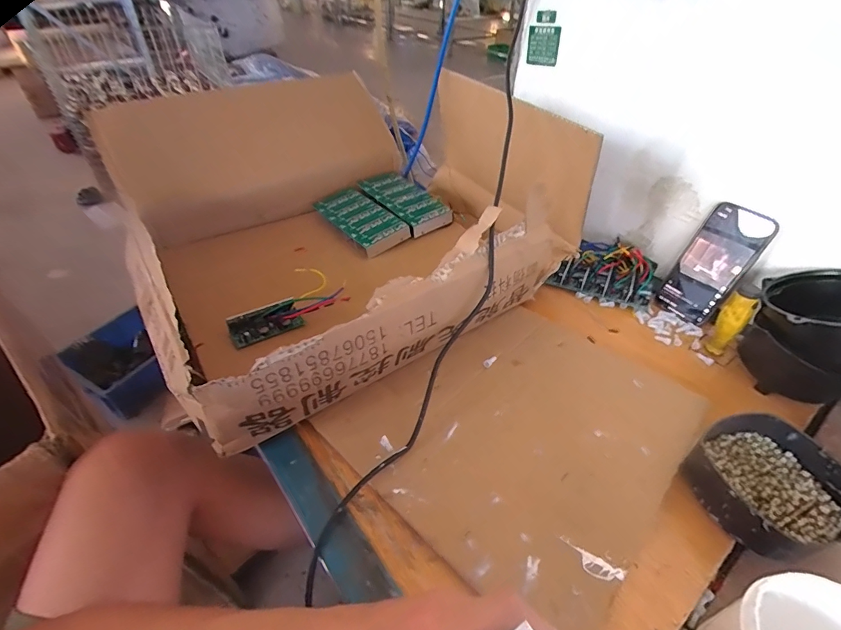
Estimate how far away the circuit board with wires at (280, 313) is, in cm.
50.3
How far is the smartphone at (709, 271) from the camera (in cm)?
57.6
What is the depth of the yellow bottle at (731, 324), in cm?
52.3
